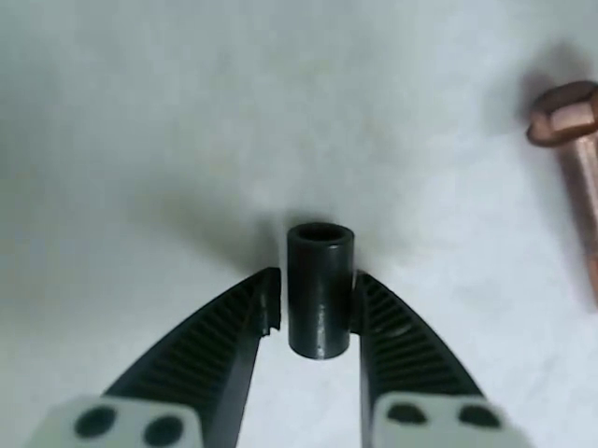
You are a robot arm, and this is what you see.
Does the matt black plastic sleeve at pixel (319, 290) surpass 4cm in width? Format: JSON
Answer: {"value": false}
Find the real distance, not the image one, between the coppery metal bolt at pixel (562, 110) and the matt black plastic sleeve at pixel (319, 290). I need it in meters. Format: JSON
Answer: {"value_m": 0.073}
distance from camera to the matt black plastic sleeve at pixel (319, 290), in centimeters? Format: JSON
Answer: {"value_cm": 11.3}
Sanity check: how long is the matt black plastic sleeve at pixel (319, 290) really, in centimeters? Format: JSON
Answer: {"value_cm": 4.0}
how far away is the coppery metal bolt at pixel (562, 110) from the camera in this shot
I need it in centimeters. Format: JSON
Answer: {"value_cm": 9.8}
